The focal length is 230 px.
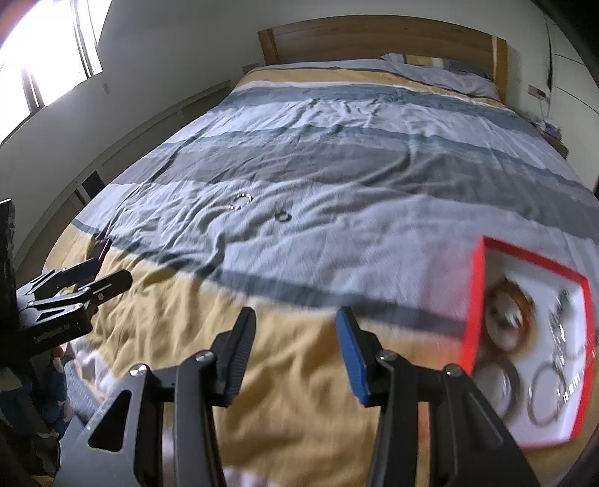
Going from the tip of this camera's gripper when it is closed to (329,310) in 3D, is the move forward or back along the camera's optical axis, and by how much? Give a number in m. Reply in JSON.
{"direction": "forward", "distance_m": 0.080}

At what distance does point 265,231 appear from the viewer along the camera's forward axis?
0.30m

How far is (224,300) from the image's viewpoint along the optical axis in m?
0.24

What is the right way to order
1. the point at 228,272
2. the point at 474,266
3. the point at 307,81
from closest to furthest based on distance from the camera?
the point at 474,266 < the point at 228,272 < the point at 307,81

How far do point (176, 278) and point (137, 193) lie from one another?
1.191 feet

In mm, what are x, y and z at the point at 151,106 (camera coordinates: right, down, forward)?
(-976, -979, 1081)

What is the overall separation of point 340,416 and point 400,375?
119 mm

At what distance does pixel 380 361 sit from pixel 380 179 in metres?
0.31

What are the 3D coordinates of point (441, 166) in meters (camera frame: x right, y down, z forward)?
(0.258, -0.153, 0.329)

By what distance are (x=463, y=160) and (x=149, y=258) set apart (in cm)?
58.6

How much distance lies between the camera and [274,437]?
0.452 ft

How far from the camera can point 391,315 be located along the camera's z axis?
195 mm

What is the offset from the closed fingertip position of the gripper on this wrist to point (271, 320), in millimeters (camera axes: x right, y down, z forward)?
(-24, 29, 85)

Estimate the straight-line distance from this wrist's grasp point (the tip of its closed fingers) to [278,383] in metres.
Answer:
0.08

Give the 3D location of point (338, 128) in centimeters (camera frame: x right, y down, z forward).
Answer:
(10.1, -29.8, 48.8)

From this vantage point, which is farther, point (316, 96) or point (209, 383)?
point (316, 96)

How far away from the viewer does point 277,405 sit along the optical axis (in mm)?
157

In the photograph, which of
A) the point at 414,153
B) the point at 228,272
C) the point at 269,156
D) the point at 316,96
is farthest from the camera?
the point at 316,96

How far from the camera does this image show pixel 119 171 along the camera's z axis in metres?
1.05

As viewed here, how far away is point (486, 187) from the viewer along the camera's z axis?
274 millimetres

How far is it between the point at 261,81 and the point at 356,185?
3.992ft

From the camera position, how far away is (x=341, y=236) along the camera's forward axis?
268 millimetres

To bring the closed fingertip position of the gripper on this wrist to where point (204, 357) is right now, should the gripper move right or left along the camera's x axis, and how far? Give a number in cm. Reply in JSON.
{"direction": "left", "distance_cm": 3.5}

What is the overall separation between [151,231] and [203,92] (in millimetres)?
1745

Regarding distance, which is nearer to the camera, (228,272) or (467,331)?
(467,331)

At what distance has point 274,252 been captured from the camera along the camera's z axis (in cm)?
26.9

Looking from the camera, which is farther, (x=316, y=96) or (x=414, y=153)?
(x=316, y=96)
